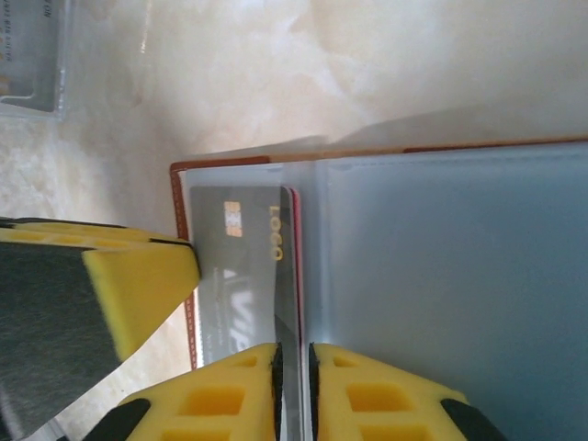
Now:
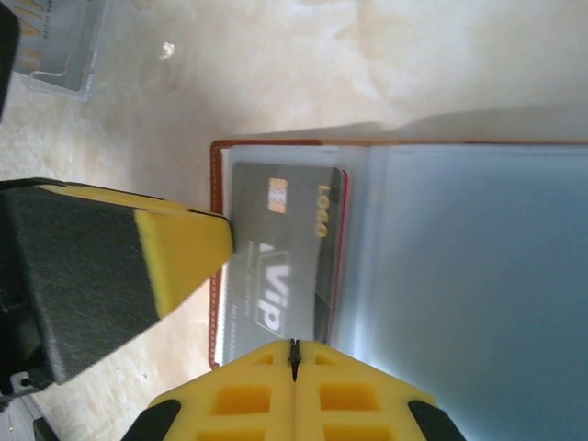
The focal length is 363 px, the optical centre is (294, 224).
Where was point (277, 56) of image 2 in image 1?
[233, 57]
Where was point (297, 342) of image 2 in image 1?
on the gripper
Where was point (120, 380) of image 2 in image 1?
hidden
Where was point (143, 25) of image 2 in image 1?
[103, 37]
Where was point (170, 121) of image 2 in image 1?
[139, 137]
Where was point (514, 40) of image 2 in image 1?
[489, 13]
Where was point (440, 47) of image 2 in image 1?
[404, 30]
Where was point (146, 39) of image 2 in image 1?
[107, 51]
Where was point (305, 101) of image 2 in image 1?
[267, 105]
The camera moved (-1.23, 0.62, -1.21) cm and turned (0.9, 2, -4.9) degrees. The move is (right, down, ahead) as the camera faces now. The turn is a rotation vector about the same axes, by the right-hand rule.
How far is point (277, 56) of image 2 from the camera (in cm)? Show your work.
Same point in image 1: (233, 57)
Lens distortion: small
Corrected for the turn = (233, 57) rotated by (-0.9, -2, 4.9) degrees = (235, 58)
Disparity in x = 235 − 277 = -42 px
Pixels from centre = 235 − 294 = -59 px
Depth = (focal length × move right − pixels from centre × move ahead) / disparity = (363 × (-1.23) − (-59) × (-1.21)) / (-42) = (-446.49 − 71.39) / (-42) = -517.88 / (-42) = 12.3 cm
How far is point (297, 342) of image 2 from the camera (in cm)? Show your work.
Same point in image 1: it moves with the camera, so can't triangulate
Depth ≈ 9.0 cm
